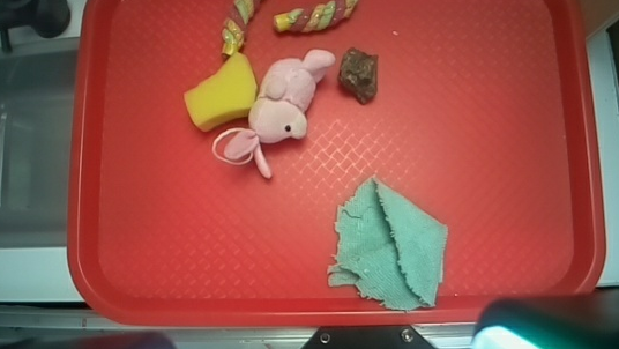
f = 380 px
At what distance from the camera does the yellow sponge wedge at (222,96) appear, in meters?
~0.270 m
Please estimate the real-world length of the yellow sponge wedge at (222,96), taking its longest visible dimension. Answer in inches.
~2.2 in
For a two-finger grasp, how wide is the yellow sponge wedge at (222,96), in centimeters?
~3.6 cm
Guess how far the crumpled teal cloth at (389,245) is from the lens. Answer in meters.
~0.281 m
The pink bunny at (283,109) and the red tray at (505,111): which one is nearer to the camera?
the pink bunny
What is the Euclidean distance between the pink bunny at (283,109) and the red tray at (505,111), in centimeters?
~18.0 cm
